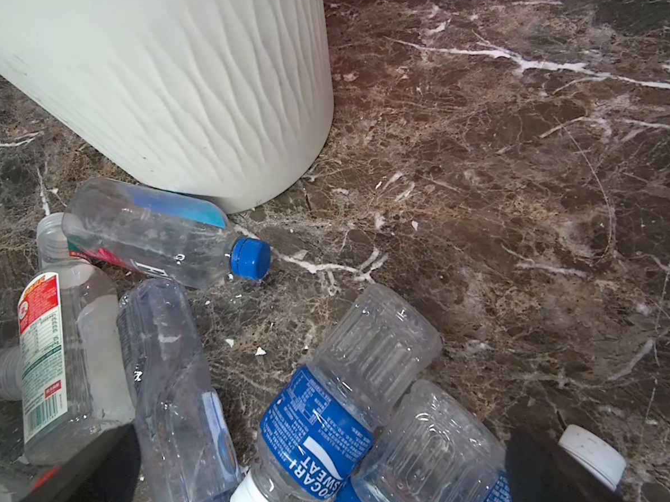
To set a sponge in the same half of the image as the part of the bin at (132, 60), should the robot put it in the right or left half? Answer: Left
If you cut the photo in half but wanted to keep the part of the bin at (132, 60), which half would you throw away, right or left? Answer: Right
